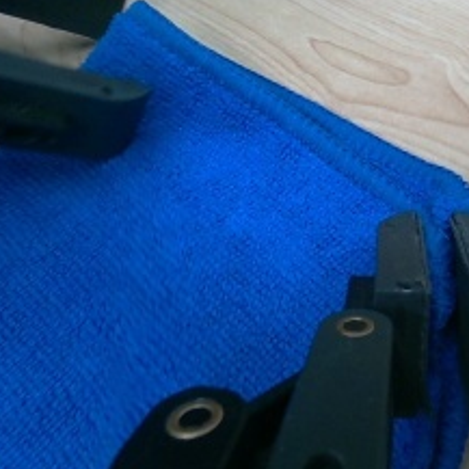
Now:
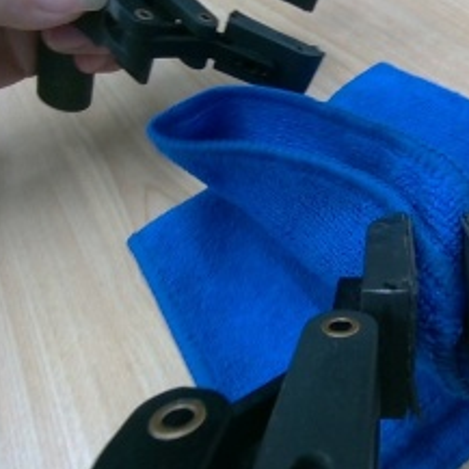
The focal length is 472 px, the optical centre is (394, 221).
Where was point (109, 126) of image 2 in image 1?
out of view
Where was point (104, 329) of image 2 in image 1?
out of view
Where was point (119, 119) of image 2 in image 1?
out of view
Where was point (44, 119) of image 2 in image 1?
out of view
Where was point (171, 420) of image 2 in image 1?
on the gripper
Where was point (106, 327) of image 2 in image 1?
out of view
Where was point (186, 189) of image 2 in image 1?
out of view
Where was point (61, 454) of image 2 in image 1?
out of view
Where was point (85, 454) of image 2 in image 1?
out of view
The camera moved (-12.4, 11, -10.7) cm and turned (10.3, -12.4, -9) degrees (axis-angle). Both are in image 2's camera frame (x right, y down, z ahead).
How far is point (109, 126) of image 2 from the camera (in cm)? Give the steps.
In image 1: out of view, so can't triangulate
Depth ≈ 27.1 cm
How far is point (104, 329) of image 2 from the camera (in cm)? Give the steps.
In image 1: out of view, so can't triangulate
Depth ≈ 18.7 cm
